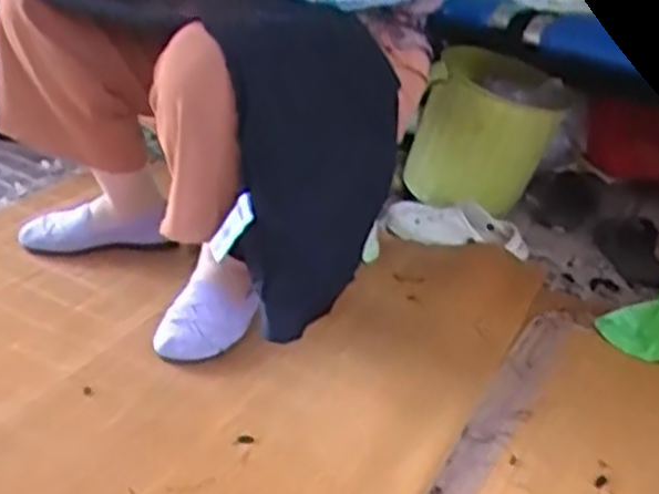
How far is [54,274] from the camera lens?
123.0 cm

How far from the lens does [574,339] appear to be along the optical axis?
1.275m

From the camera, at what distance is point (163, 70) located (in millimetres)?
886

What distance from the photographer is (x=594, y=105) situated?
1.658 m

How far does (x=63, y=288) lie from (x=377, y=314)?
45.5 centimetres

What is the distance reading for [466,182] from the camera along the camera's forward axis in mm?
1528

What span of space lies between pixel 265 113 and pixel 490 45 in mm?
788

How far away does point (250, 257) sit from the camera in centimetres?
94.3

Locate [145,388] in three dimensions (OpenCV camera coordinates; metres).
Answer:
(-0.234, 0.179, 1.065)

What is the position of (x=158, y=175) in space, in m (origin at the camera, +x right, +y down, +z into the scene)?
(-0.246, -0.103, 1.213)

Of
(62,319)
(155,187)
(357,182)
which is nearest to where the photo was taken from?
(357,182)

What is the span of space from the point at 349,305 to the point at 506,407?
26.7 cm

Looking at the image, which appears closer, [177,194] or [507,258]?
[177,194]

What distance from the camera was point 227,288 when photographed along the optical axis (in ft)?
3.818

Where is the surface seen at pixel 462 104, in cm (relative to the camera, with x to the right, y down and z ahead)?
(23.5, -25.2, 150.8)

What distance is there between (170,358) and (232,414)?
0.439ft

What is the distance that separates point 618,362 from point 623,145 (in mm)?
628

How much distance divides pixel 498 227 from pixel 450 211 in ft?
0.286

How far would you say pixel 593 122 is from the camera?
1.676 m

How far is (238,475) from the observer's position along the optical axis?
95.2 centimetres

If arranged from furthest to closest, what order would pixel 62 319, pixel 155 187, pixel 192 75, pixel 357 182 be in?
pixel 155 187
pixel 62 319
pixel 357 182
pixel 192 75

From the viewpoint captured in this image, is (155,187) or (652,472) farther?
(155,187)
